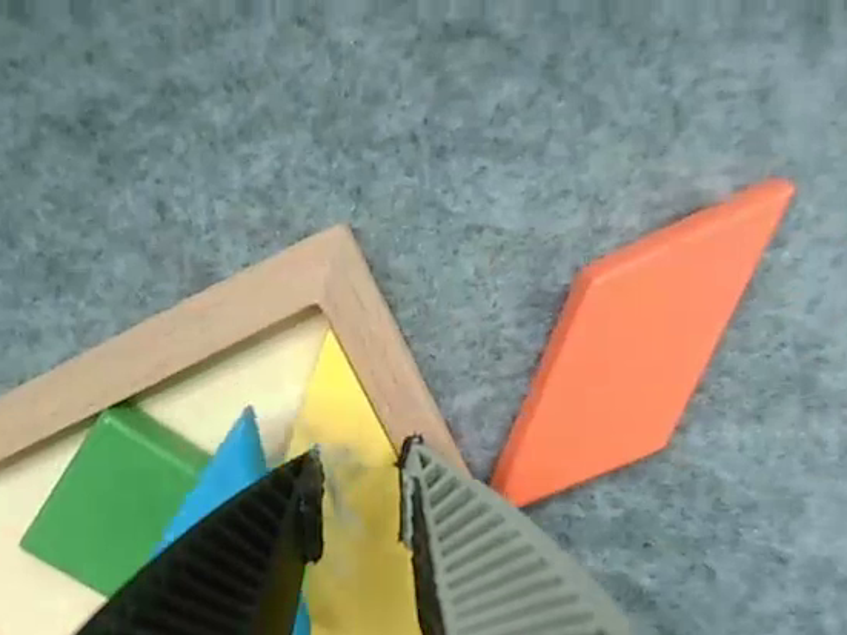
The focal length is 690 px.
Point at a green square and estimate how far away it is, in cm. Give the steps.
Position in the image: (111, 495)
Edges: (69, 574), (163, 424)
Apparent size = √((163 - 69)² + (574 - 424)²) = 177 px
Actual size ≈ 3.6 cm
Depth = focal length × actual size / apparent size = 690 × 3.6 / 177 = 14.0 cm
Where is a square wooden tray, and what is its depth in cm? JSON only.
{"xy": [174, 329], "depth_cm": 12.1}
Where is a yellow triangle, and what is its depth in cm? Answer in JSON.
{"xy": [357, 592], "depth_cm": 13.7}
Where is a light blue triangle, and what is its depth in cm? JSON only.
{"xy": [231, 475], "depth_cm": 12.5}
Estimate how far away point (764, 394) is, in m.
0.132
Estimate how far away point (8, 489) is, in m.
0.139
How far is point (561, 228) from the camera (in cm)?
12.3
